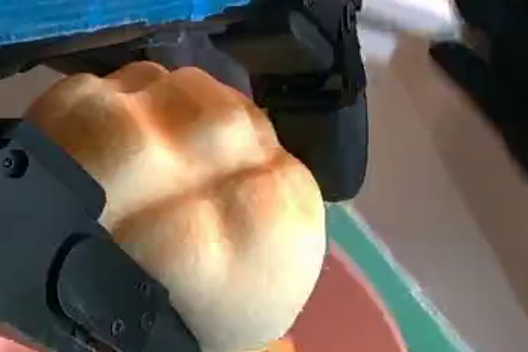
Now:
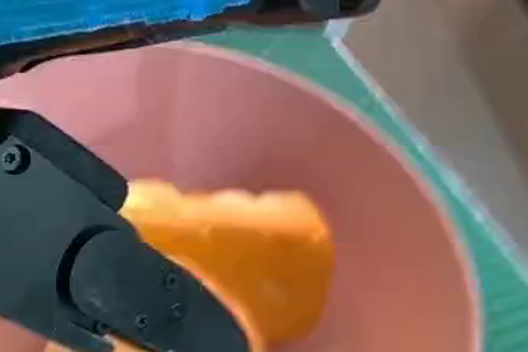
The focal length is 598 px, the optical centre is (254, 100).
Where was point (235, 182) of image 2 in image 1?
hidden
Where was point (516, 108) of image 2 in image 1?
[496, 207]
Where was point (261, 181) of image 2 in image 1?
hidden
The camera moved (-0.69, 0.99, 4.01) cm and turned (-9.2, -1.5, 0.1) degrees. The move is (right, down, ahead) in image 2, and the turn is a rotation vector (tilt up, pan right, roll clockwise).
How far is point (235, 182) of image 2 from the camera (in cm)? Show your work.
Match in image 1: hidden, so can't triangulate
Depth by eye ≈ 31.8 cm
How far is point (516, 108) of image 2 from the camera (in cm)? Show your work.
Match in image 1: (496, 207)
Lens distortion: small
Corrected for the turn = (496, 207) rotated by (9.2, 1.5, -0.1) degrees = (511, 110)
Shift in x = 511 − 516 = -5 px, too small to triangulate
Depth by eye ≈ 229.2 cm
